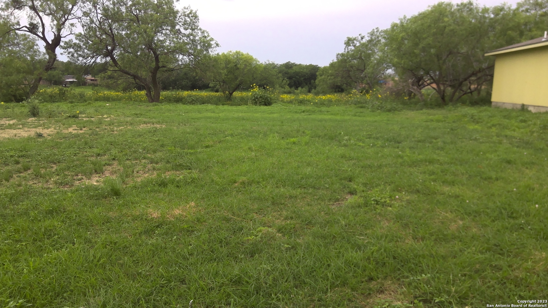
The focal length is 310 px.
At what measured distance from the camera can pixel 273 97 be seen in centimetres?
2111

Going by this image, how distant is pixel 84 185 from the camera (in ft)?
14.6

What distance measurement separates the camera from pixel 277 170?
201 inches

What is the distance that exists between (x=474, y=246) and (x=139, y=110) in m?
15.2

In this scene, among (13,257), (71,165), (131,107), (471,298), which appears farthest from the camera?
(131,107)

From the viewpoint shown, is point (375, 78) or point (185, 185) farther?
point (375, 78)

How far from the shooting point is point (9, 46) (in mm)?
20125

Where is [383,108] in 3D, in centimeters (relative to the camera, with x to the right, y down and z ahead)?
(563, -234, 1597)

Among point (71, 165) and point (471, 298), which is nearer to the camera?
point (471, 298)

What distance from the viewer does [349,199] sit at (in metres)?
3.95

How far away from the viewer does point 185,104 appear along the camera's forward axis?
803 inches

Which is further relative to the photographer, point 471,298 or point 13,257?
point 13,257

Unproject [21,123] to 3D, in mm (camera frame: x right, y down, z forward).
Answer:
(-8302, -1009, 10211)

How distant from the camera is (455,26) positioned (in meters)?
15.4

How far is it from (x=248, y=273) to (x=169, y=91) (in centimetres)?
2774

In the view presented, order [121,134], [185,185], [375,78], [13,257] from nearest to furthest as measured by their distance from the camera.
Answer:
[13,257], [185,185], [121,134], [375,78]

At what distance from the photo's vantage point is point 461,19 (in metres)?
15.7

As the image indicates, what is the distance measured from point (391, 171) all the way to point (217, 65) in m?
18.7

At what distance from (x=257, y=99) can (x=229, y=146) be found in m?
13.7

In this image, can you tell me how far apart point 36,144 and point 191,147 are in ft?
11.1

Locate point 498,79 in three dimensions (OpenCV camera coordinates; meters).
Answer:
(10.61, -3.52, 14.69)

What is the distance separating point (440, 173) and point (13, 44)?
26.0 meters

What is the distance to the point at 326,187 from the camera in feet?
14.4
